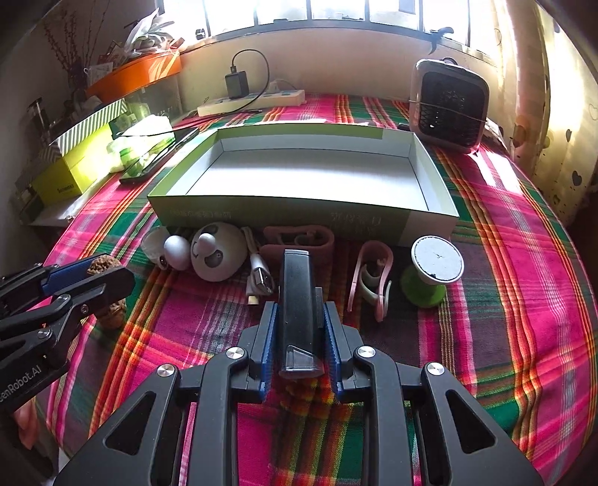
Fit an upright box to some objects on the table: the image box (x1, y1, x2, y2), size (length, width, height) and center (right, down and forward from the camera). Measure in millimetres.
- green white round stand: [400, 236, 464, 308], [33, 30, 31], [78, 19, 122] mm
- white round device: [190, 222, 247, 282], [39, 34, 27], [-53, 7, 148] mm

